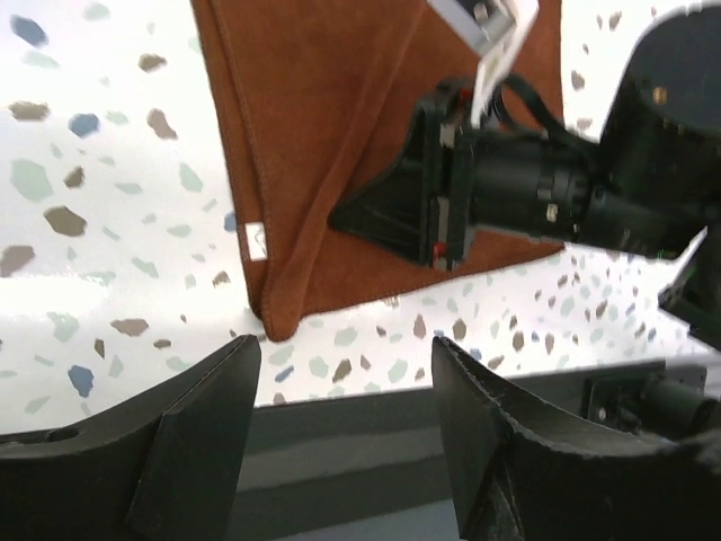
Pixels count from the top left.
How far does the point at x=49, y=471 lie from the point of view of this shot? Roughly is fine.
5 centimeters
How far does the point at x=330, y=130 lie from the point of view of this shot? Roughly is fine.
31 centimeters
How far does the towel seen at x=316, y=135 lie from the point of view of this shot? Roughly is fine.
30 centimeters
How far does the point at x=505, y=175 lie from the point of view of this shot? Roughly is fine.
22 centimeters
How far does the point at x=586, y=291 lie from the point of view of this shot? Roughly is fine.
44 centimeters
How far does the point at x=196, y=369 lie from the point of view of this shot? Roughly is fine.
11 centimeters
